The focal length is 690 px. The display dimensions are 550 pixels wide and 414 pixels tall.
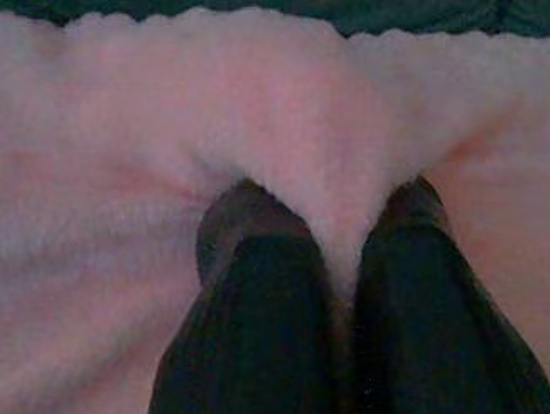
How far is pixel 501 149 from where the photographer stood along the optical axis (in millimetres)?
137

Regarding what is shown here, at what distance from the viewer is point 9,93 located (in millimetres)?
132

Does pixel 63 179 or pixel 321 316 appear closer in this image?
pixel 321 316

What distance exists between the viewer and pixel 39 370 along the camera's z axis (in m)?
0.089

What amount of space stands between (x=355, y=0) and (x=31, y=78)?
42.1 centimetres

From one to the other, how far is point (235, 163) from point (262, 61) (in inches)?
0.66

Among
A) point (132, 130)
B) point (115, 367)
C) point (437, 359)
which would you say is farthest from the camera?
point (132, 130)

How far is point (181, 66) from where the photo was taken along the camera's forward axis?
0.110m

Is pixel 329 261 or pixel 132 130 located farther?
pixel 132 130

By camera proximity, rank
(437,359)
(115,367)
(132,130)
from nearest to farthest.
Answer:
(437,359) → (115,367) → (132,130)

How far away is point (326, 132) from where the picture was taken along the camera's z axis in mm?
85

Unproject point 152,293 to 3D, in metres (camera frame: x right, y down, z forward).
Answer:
(-0.017, 0.012, 0.096)

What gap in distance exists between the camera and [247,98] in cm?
9.5

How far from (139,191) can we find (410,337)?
0.055 meters

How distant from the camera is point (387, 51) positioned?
0.464ft

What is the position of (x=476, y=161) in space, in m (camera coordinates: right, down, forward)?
(0.039, -0.009, 0.131)

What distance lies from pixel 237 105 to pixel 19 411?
4.8 centimetres

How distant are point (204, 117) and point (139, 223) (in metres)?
0.019

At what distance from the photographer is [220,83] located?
10.0cm

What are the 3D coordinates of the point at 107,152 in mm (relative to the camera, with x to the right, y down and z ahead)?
(-28, -9, 113)

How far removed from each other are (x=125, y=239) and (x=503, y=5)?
507mm

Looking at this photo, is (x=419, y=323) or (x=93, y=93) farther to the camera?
(x=93, y=93)

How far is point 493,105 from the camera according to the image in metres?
0.140
